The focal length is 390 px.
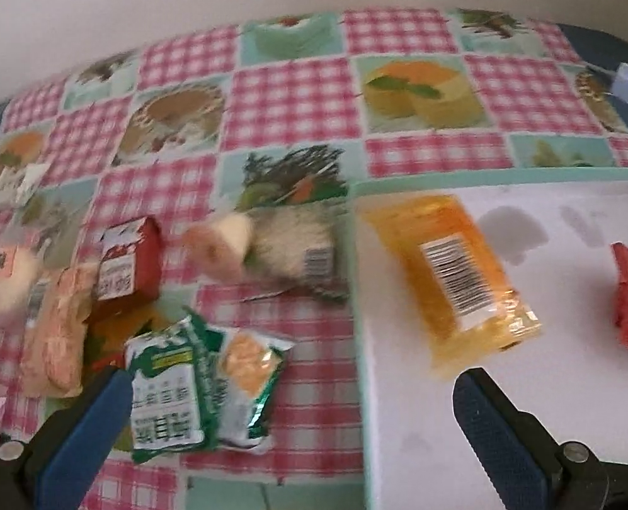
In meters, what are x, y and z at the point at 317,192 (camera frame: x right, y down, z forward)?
(0.003, -0.047, 0.289)

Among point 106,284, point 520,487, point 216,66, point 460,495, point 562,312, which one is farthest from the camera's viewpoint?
point 216,66

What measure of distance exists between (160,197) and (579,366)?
13.32 inches

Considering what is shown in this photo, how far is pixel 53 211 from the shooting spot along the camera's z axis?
32.0cm

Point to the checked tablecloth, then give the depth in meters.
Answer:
(296, 95), 0.350 meters

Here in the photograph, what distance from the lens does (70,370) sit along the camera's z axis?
0.681 ft

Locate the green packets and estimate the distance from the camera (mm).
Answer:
[195, 385], 173 mm

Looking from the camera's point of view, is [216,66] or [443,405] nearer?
[443,405]

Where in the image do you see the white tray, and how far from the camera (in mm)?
(603, 404), 178 mm

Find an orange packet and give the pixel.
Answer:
(453,277)

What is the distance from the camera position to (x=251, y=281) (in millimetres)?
248

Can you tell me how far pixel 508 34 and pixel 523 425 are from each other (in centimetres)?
46.4

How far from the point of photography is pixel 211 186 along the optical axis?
1.000 feet

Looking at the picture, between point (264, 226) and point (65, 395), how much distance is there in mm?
176

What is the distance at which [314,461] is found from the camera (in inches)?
7.61

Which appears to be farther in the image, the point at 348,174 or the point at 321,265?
the point at 348,174

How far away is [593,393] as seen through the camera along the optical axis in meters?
0.184

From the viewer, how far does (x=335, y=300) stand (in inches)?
9.53

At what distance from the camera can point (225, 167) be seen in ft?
1.028

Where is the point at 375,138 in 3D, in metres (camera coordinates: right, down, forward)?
(0.052, -0.097, 0.311)

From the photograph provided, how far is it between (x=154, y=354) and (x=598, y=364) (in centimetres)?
26.5
